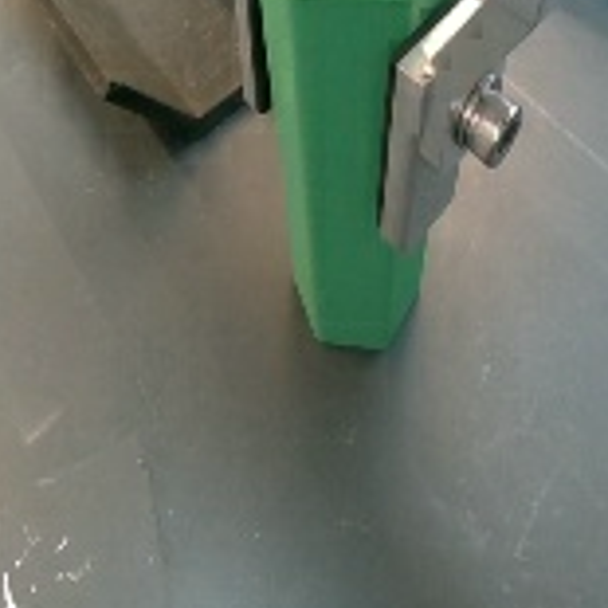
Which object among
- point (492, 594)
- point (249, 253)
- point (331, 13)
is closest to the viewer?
point (331, 13)

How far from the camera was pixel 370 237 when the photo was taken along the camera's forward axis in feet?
0.504

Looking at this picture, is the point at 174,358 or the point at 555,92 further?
the point at 555,92

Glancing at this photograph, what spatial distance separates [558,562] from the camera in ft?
0.522

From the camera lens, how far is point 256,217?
0.211 meters

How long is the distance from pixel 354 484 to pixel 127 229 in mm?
103

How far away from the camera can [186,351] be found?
19.2 centimetres

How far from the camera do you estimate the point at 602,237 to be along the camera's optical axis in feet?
0.649

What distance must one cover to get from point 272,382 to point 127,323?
0.050 meters

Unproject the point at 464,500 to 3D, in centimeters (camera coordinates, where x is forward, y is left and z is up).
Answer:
(16.7, -4.4, -4.0)

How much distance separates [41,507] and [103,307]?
5.0cm

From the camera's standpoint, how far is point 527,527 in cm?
16.3

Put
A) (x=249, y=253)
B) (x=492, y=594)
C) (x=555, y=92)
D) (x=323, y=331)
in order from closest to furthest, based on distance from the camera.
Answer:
(x=492, y=594) → (x=323, y=331) → (x=249, y=253) → (x=555, y=92)

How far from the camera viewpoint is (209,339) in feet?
0.633

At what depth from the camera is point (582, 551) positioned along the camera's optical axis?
16.0cm

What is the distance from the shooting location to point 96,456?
18.0cm

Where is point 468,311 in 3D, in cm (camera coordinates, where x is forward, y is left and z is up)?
(19.0, -5.1, -0.2)

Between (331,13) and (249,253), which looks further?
(249,253)

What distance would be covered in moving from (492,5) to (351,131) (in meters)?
0.038

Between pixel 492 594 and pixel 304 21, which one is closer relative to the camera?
pixel 304 21

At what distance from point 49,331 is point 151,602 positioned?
0.075 metres

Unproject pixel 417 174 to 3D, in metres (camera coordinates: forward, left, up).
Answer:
(0.124, -0.023, 0.020)
